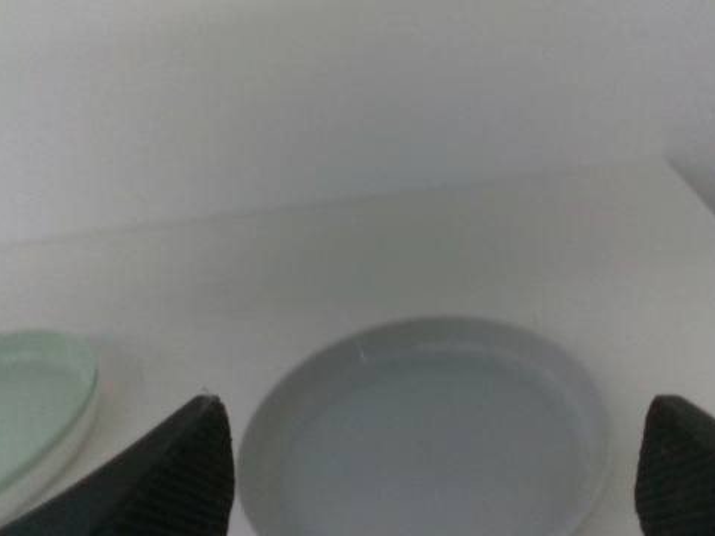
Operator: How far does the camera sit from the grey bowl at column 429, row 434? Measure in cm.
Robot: 35.0 cm
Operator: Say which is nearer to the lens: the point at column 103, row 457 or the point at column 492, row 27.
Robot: the point at column 103, row 457
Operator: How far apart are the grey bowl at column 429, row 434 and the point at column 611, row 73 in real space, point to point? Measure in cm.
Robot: 39.2 cm
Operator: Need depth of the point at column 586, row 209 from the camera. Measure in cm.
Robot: 55.0 cm
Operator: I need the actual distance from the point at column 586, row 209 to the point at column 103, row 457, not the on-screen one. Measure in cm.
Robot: 40.1 cm
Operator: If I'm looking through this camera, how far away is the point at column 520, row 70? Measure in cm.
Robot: 58.4 cm
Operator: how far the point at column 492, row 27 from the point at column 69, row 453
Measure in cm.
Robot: 45.1 cm
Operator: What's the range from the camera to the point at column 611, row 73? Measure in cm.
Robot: 58.1 cm
